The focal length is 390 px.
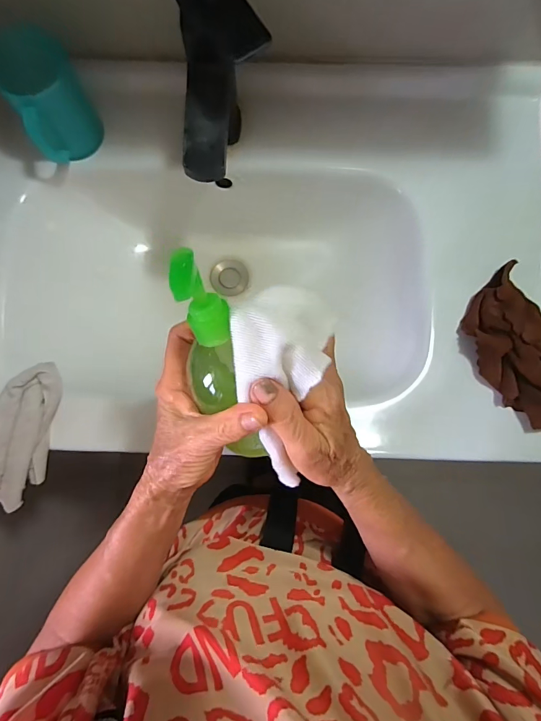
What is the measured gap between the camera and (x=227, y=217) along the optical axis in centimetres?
58.4

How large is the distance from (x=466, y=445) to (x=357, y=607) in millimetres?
279

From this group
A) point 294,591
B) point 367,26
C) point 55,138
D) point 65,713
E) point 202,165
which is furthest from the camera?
point 367,26

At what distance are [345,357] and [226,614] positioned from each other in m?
0.33

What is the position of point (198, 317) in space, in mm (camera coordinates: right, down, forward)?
(-43, -24, 233)

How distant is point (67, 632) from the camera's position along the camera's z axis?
11.06 inches

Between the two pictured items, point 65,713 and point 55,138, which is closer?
point 65,713

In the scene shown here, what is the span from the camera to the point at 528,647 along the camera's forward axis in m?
0.27

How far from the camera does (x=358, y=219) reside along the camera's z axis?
1.773 ft

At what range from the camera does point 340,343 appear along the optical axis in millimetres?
522

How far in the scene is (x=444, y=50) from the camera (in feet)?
1.68

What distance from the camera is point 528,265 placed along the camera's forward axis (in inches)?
18.43

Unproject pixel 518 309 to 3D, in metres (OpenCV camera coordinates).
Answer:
(0.266, -0.053, 0.428)

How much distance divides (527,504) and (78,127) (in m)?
1.59

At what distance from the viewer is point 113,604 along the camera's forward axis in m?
0.28

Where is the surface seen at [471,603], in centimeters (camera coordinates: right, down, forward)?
(15.4, 18.7, 29.2)

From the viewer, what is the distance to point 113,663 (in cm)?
25.8

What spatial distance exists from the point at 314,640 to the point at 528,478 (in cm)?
139.9

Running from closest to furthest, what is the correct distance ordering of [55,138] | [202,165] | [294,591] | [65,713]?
[65,713] → [294,591] → [202,165] → [55,138]

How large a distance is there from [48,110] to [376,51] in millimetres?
403

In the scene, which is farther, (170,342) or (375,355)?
(375,355)

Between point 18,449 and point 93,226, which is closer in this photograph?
point 18,449

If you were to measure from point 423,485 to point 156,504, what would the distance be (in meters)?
1.57
